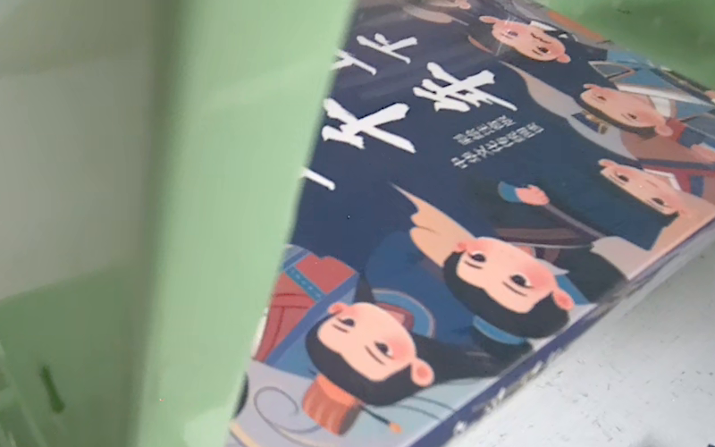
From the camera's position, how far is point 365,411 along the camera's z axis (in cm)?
11.7

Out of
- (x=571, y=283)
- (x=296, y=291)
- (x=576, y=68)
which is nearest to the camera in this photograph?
(x=296, y=291)

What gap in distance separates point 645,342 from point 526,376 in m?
0.29

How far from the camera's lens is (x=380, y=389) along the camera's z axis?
4.77 inches

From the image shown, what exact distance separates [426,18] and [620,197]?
0.327 ft

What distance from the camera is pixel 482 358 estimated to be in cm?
13.4

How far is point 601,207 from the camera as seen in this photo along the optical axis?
18.5 cm

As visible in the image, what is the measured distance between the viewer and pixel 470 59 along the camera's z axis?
9.21 inches

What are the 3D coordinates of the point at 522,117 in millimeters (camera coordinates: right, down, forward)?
(45, -29, 210)

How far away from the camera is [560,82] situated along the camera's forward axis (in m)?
0.23

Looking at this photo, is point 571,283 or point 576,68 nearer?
point 571,283

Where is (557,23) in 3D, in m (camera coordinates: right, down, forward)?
(0.071, -0.071, 0.274)

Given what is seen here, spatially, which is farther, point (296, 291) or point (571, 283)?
point (571, 283)

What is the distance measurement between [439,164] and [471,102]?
3.7 centimetres

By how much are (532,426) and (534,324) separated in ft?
0.66

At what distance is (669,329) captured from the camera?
41.2 cm

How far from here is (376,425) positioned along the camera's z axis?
11.5 centimetres

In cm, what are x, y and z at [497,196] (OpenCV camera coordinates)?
(3.3, -0.6, 17.7)

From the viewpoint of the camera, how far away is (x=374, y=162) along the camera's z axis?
0.17 m

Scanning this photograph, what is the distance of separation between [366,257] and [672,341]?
311 mm

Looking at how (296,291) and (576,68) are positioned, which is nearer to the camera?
(296,291)

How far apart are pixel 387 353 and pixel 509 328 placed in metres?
0.03

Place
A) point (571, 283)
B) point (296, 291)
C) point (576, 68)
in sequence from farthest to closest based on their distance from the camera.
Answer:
point (576, 68), point (571, 283), point (296, 291)
